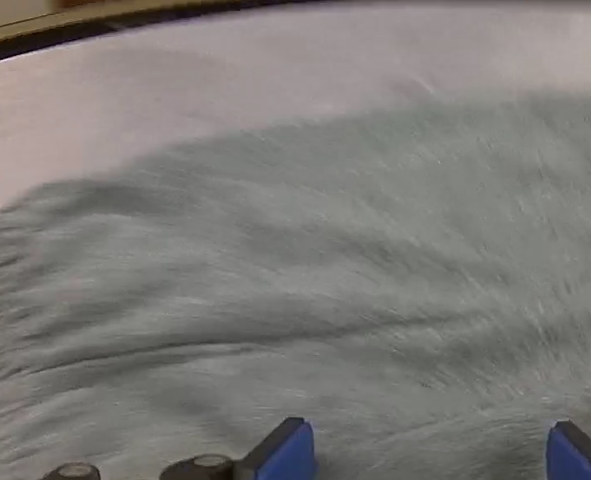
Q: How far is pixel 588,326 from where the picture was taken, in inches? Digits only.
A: 9.1
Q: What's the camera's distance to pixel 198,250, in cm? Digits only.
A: 28.2
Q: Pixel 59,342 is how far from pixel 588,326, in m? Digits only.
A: 0.223
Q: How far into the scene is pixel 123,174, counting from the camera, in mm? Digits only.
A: 328
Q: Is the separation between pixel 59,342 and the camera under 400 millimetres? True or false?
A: true
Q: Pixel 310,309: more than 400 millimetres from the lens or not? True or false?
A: false
